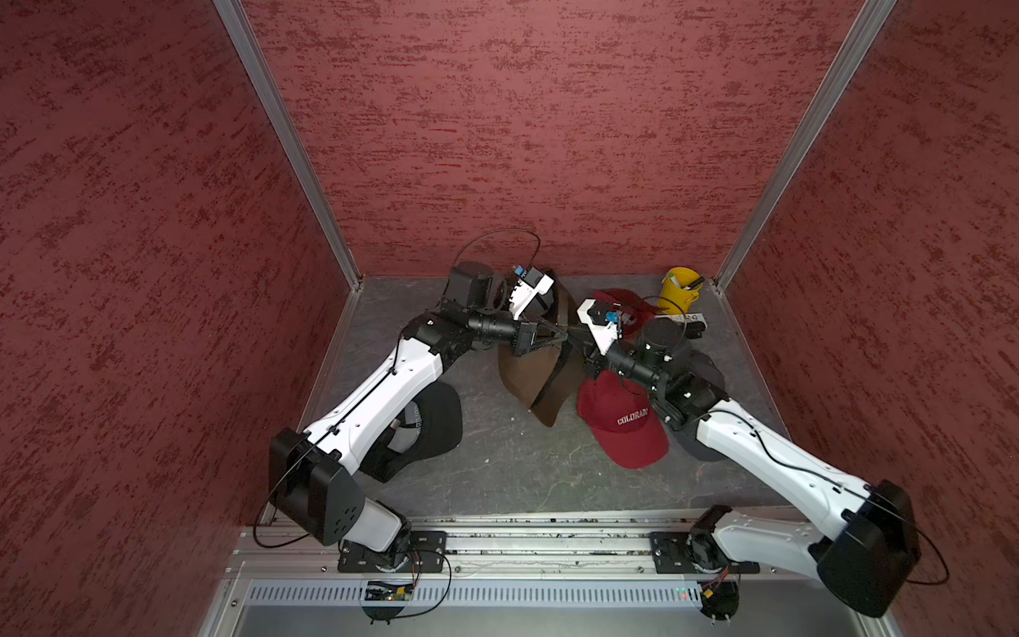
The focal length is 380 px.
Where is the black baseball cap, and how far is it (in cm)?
(430, 424), 90.1 cm
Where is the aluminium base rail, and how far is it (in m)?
(602, 553), 0.767 m
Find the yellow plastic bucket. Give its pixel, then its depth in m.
(680, 286), 1.108 m
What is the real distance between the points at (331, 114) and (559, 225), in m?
0.62
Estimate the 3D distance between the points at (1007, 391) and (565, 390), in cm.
67.0
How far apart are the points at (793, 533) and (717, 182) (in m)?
0.81
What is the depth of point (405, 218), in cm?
108.7
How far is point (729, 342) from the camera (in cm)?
110.2
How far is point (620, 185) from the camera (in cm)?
100.1
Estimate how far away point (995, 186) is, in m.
0.55
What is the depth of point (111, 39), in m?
0.52
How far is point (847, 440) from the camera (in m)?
0.80
